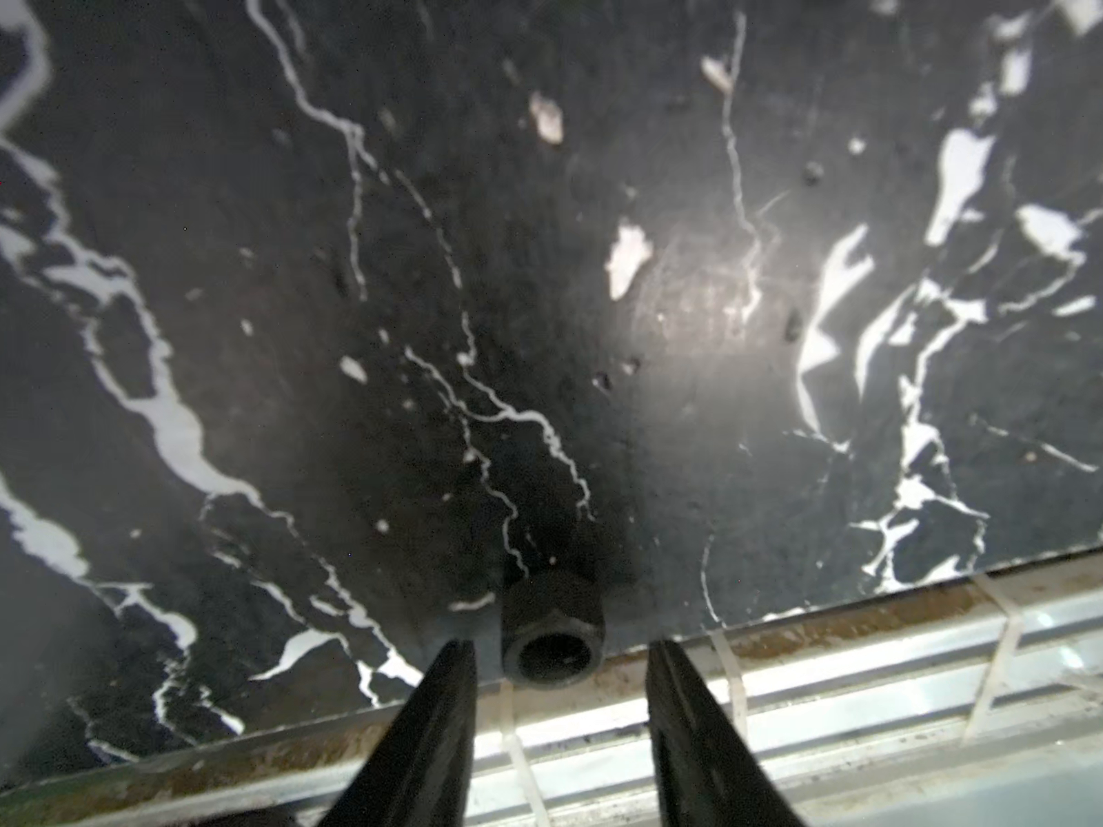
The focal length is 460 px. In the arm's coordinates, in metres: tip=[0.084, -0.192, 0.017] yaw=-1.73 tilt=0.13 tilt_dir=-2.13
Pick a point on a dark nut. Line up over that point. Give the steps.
Dark nut: at (553, 630)
Where the gripper would land: (565, 654)
Offset right in the picture ≈ -0.003 m
Offset up in the picture ≈ 0.010 m
Picture right, in the arm's axes = (cos(yaw), sin(yaw)) = (cos(-1.73), sin(-1.73)) = (-0.159, -0.987)
Picture up, in the arm's axes = (-sin(yaw), cos(yaw)) = (0.987, -0.159)
Move = offset right × picture right + offset up × picture up = -0.003 × (-0.159, -0.987) + 0.010 × (0.987, -0.159) = (0.010, 0.001) m
Target = tip + move = (0.084, -0.192) + (0.010, 0.001) = (0.094, -0.191) m
Distance to move = √(0.010² + 0.001²) = 0.010 m
Lined up before moving (within 0.02 m)? 0.010 < 0.02, so yes
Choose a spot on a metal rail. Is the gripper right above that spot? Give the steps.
Metal rail: at (920, 644)
Where the gripper would land: (565, 654)
Offset right in the picture ≈ 0.096 m
Offset up in the picture ≈ -0.023 m, ignoring height (the point only appears above the landing spot because of the viewpoint)
Picture right, in the arm's axes = (cos(yaw), sin(yaw)) = (cos(-1.73), sin(-1.73)) = (-0.159, -0.987)
Picture up, in the arm's axes = (-sin(yaw), cos(yaw)) = (0.987, -0.159)
Move = offset right × picture right + offset up × picture up = 0.096 × (-0.159, -0.987) + (-0.023) × (0.987, -0.159) = (-0.038, -0.091) m
Target = tip + move = (0.084, -0.192) + (-0.038, -0.091) = (0.046, -0.283) m
Distance to move = √((-0.038)² + (-0.091)²) = 0.099 m
Lined up (within 0.02 m)? 0.099 ≥ 0.02, so no
